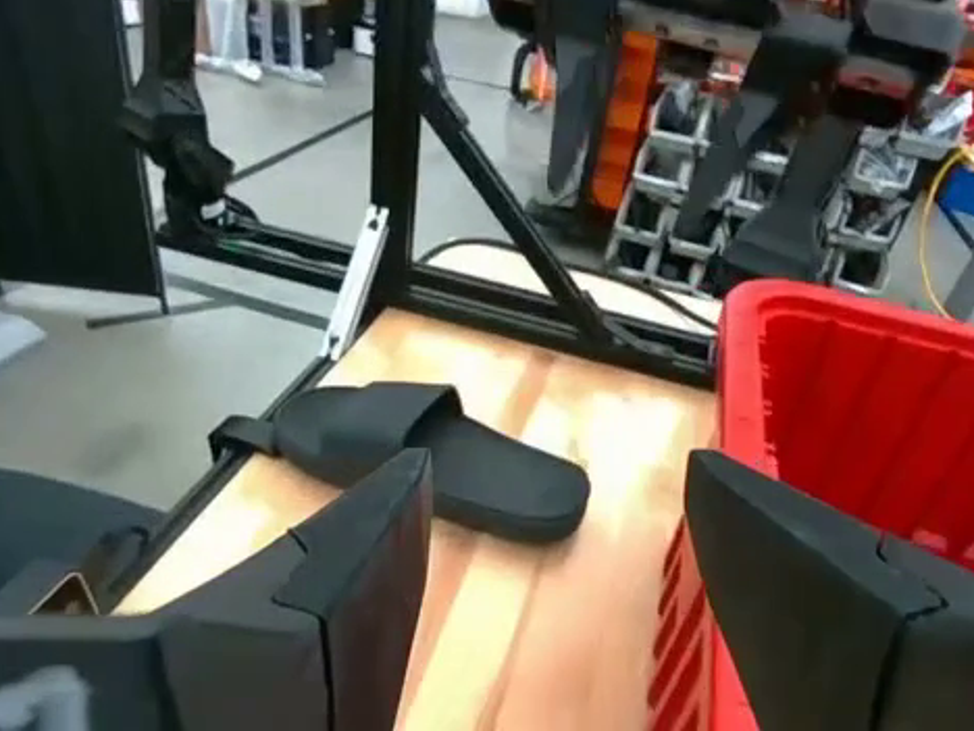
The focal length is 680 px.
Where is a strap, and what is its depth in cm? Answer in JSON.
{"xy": [246, 432], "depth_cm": 51.9}
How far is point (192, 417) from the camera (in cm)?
175.5
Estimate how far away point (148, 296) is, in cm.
214.7
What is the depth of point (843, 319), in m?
0.38
